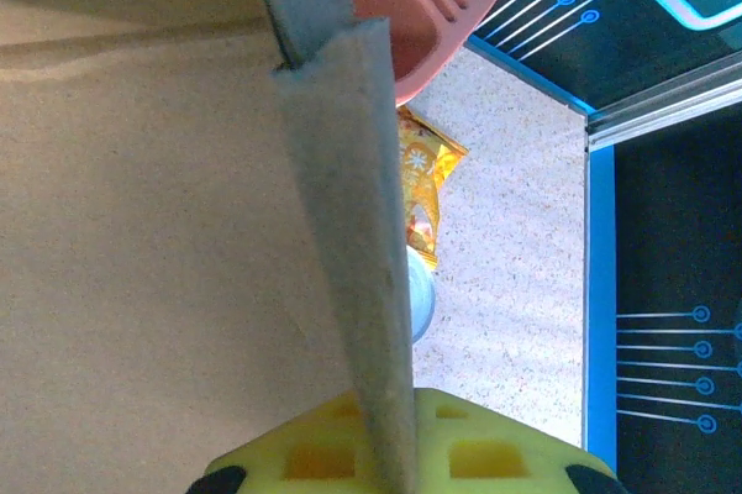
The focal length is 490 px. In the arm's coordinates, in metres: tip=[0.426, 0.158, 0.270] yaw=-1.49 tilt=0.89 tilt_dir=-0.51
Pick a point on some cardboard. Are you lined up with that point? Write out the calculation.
Cardboard: pixel (103, 45)
Where the gripper would land, going straight down: (172, 373)
Error right in the image ≈ -0.059 m
Error up in the image ≈ 0.102 m
Image right, in the arm's axes = (cos(yaw), sin(yaw)) = (cos(-1.49), sin(-1.49)) = (0.081, -0.997)
Image up, in the arm's axes = (-sin(yaw), cos(yaw)) = (0.997, 0.081)
Move = error right * image right + error up * image up = -0.059 * (0.081, -0.997) + 0.102 * (0.997, 0.081) = (0.097, 0.067) m
New position = tip + move = (0.426, 0.158) + (0.097, 0.067) = (0.523, 0.225) m
Length of the move = sqrt(0.097^2 + 0.067^2) = 0.118 m
Lined up (within 0.02 m)? 0.118 >= 0.02, so no
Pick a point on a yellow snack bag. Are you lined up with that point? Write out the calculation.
Yellow snack bag: pixel (432, 154)
Where the gripper would land, going straight down: (172, 373)
Error right in the image ≈ 0.172 m
Error up in the image ≈ 0.168 m
Image right, in the arm's axes = (cos(yaw), sin(yaw)) = (cos(-1.49), sin(-1.49)) = (0.081, -0.997)
Image up, in the arm's axes = (-sin(yaw), cos(yaw)) = (0.997, 0.081)
Move = error right * image right + error up * image up = 0.172 * (0.081, -0.997) + 0.168 * (0.997, 0.081) = (0.181, -0.158) m
New position = tip + move = (0.426, 0.158) + (0.181, -0.158) = (0.607, 0.000) m
Length of the move = sqrt(0.181^2 + (-0.158)^2) = 0.240 m
Lined up (within 0.02 m)? 0.240 >= 0.02, so no
